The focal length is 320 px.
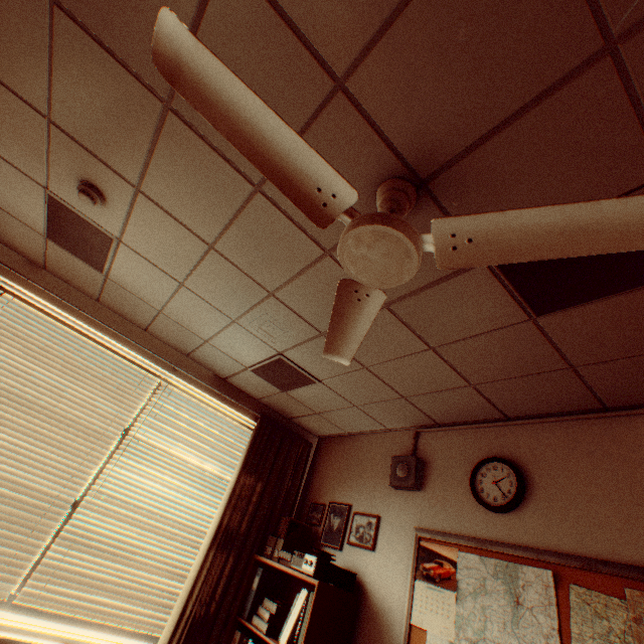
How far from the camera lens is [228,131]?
3.70 feet

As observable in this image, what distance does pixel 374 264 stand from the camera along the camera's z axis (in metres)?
1.29

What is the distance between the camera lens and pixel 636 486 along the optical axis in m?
1.98

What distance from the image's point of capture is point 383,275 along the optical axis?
133 centimetres

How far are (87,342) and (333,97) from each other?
3.51m

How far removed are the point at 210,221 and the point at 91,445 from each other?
8.85 feet

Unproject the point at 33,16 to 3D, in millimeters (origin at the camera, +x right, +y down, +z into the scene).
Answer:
(-1286, -1362, 1437)

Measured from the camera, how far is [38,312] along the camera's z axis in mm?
3283

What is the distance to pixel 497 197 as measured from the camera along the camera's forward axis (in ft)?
4.69

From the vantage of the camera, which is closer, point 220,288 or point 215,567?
point 220,288

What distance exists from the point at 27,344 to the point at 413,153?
3.82m

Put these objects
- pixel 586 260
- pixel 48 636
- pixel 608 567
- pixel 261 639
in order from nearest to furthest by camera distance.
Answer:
pixel 586 260, pixel 608 567, pixel 48 636, pixel 261 639

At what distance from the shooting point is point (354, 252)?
4.22ft

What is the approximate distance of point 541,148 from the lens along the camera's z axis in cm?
124

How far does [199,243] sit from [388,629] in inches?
129

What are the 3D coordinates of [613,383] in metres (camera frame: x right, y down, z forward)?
(1.89, 0.40, 2.09)

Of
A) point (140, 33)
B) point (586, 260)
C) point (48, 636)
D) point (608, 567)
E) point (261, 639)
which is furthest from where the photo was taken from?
point (261, 639)

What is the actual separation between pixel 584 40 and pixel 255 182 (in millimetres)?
1400

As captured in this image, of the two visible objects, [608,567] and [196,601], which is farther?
[196,601]

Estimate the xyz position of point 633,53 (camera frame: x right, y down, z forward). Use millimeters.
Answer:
(957, -824, 990)

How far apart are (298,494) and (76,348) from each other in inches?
120

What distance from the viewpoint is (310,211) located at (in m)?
1.28
